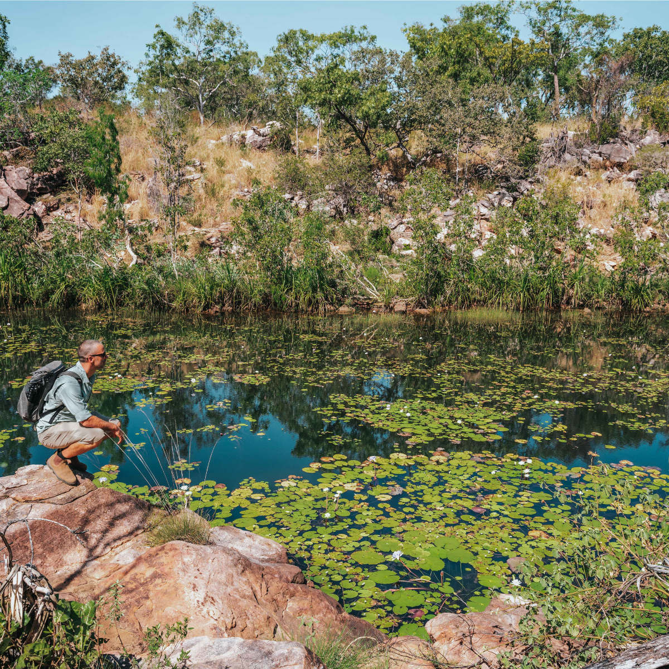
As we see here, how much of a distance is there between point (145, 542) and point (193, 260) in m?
15.0

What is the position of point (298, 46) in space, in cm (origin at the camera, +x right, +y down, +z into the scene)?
(-182, -1453, 2570)

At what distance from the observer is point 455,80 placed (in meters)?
29.4

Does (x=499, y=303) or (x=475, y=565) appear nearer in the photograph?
(x=475, y=565)

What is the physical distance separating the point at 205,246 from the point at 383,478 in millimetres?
17066

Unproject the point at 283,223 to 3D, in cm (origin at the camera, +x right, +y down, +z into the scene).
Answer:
(-158, -343, 1577)

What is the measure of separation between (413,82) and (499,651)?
25966mm

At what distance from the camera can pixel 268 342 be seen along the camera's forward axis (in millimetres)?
12203

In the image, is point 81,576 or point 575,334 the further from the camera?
point 575,334

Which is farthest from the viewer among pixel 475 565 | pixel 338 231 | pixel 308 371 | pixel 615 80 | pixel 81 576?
pixel 615 80

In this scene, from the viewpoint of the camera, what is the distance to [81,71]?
1106 inches

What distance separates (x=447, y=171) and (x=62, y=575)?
26.0 m

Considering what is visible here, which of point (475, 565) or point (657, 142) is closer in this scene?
point (475, 565)

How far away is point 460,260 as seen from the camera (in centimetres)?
1697

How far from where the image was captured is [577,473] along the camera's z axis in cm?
573

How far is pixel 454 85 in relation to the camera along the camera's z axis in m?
25.1

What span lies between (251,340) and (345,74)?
16.6 meters

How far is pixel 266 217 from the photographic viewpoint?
52.4 ft

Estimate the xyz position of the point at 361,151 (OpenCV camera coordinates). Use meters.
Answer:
(1.32, -8.90, 24.81)

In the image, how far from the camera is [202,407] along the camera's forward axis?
7.91 m

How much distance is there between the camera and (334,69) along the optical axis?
77.5ft

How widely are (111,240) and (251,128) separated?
48.1 ft

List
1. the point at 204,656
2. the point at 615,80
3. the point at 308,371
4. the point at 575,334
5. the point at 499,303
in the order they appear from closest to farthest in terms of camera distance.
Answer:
the point at 204,656 < the point at 308,371 < the point at 575,334 < the point at 499,303 < the point at 615,80
